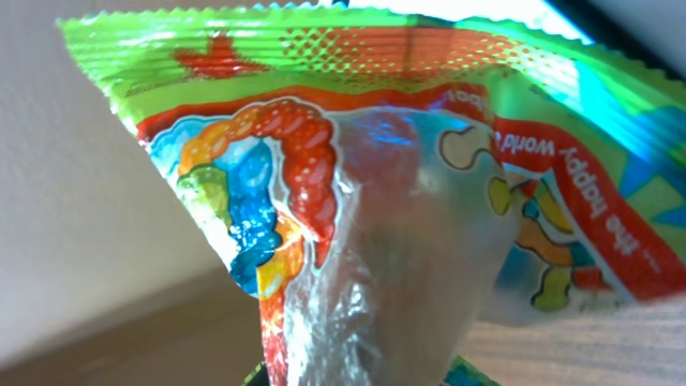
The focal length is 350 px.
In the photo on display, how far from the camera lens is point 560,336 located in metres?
0.190

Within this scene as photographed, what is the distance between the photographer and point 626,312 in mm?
151

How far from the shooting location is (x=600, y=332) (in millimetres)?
166

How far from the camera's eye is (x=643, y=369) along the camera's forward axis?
152mm

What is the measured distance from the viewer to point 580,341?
7.01 inches

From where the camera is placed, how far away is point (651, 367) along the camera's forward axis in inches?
5.85

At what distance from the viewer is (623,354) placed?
15.8 centimetres
